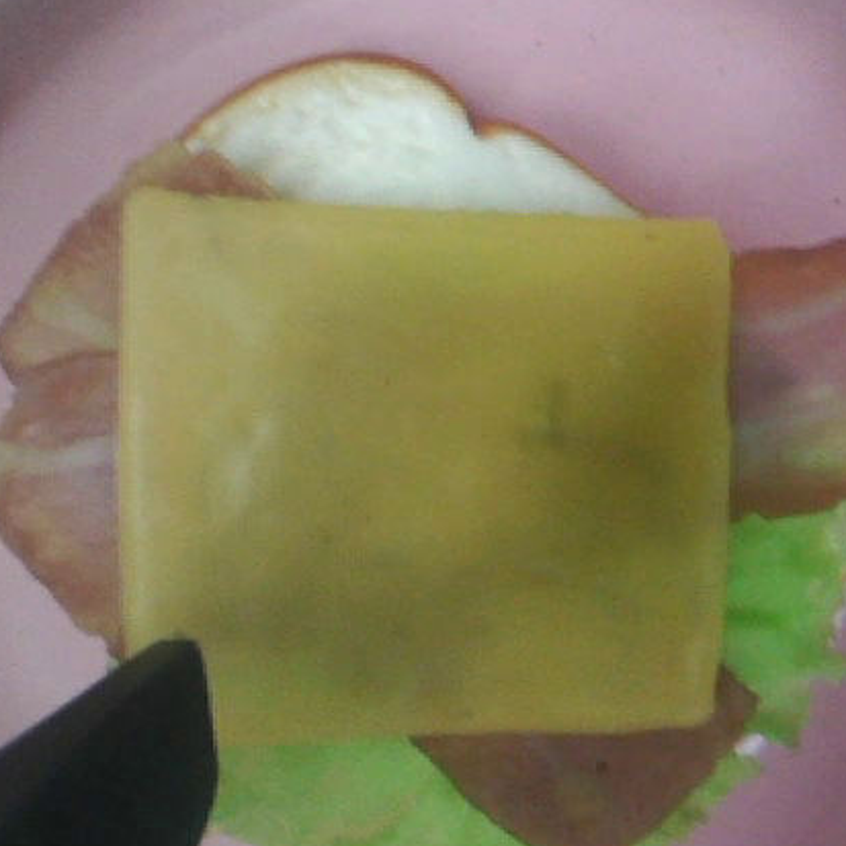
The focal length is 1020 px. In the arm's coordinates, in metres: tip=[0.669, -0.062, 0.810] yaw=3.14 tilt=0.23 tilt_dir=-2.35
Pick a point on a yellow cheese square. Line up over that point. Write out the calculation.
Yellow cheese square: pixel (423, 457)
Where the gripper would land: (527, 603)
Gap right in the image ≈ -0.014 m
Gap up in the image ≈ 0.021 m
Image right, in the arm's axes = (cos(yaw), sin(yaw)) = (cos(3.14), sin(3.14)) = (-1.000, 0.002)
Image up, in the arm's axes = (-sin(yaw), cos(yaw)) = (-0.002, -1.000)
Move = gap right * image right + gap up * image up = -0.014 * (-1.000, 0.002) + 0.021 * (-0.002, -1.000) = (0.014, -0.021) m
Target = tip + move = (0.669, -0.062) + (0.014, -0.021) = (0.683, -0.083) m
Distance to move = sqrt(0.014^2 + (-0.021)^2) = 0.025 m
Lined up to begin with (within 0.02 m)? 0.025 >= 0.02, so no
